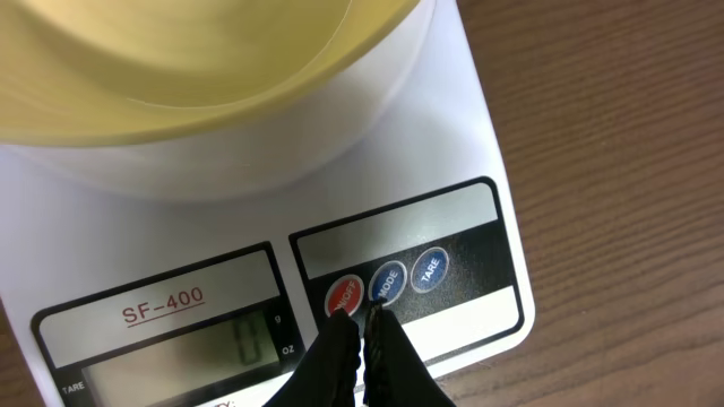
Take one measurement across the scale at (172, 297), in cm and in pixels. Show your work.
Actual span ~ 15.0 cm
Edge pixels: (16, 334), (503, 163)
Apparent span = sqrt((503 - 16)**2 + (334 - 163)**2) = 516 px
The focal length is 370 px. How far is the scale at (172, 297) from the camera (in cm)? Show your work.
Distance from the camera = focal length * actual span / apparent span = 370 * 15.0 / 516 = 10.8 cm
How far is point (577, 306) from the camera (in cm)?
14.6
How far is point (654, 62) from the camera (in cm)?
15.4
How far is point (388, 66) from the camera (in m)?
0.11
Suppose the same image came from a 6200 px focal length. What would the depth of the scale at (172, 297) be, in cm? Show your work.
Distance from the camera = focal length * actual span / apparent span = 6200 * 15.0 / 516 = 180.2 cm
